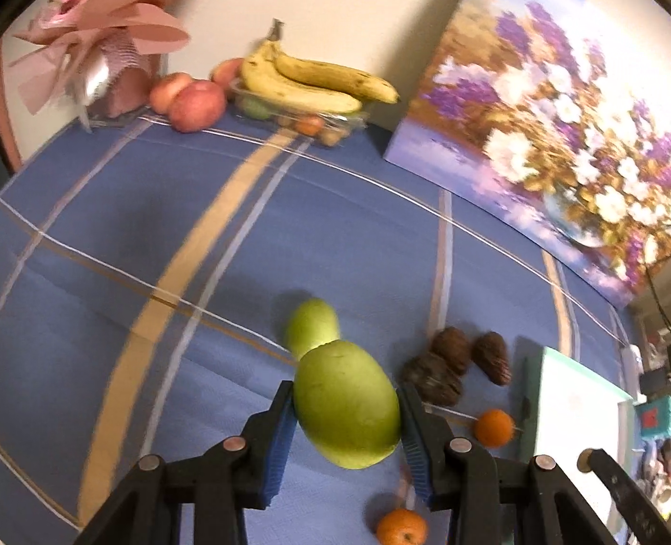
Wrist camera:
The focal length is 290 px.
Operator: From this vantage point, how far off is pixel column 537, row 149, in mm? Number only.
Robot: 307
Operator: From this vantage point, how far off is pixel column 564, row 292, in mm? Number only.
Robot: 355
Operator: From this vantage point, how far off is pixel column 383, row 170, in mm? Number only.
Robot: 369
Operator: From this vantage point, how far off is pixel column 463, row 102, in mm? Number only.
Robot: 303
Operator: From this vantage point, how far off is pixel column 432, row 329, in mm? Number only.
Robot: 256
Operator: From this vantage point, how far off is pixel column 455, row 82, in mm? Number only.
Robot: 289
